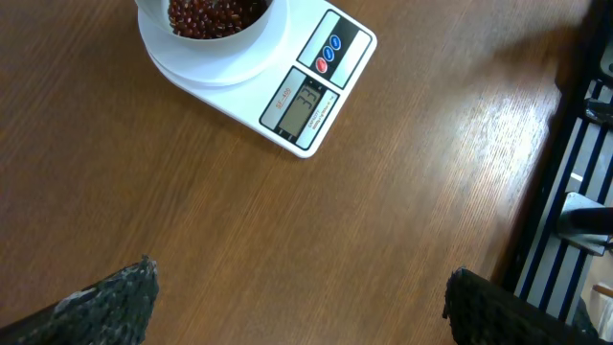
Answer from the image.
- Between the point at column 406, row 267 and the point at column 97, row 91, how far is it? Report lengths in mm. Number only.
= 361
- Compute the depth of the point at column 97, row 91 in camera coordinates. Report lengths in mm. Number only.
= 317
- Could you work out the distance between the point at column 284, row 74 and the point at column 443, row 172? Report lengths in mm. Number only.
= 191
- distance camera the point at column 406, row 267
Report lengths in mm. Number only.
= 307
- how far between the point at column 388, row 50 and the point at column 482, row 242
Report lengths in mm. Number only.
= 226
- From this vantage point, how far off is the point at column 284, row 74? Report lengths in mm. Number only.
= 306
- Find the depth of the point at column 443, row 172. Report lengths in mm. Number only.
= 323
